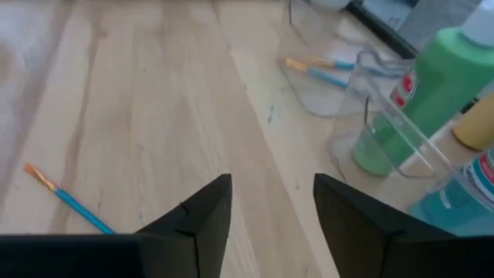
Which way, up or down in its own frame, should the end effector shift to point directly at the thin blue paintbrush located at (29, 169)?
Down
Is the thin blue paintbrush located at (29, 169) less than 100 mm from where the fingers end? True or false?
False
